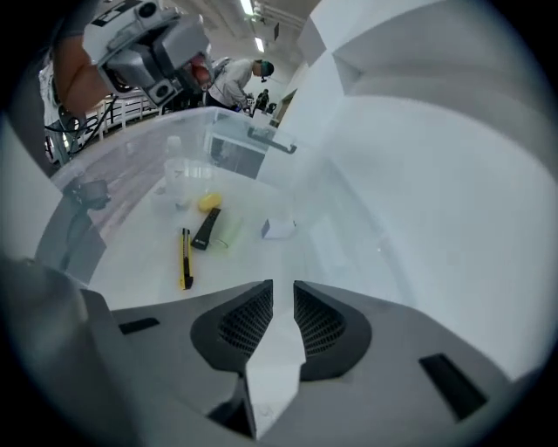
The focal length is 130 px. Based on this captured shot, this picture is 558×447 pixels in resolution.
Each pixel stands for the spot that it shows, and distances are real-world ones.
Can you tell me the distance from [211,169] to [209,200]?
22.9 centimetres

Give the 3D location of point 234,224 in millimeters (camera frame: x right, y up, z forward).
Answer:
(-134, -8, 372)

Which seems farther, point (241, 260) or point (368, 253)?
point (241, 260)

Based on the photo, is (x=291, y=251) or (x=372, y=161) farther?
(x=291, y=251)

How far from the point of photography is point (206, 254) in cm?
32.4

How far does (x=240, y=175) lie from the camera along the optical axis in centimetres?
61.4

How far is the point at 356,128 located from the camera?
13.41 inches

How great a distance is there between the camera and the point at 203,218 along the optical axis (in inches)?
15.21

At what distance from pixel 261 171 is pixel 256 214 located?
7.82 inches

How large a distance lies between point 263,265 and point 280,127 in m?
0.622

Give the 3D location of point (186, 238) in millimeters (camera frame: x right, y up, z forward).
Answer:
(-257, -45, 312)

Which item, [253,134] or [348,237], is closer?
[348,237]

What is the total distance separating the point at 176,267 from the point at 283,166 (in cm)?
48.2

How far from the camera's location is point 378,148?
253 mm

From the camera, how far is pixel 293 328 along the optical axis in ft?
0.965

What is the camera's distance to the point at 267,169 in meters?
0.531

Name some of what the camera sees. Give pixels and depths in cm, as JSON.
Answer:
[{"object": "yellow utility knife", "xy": [185, 257], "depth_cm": 28.1}]

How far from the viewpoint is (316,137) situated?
573 mm
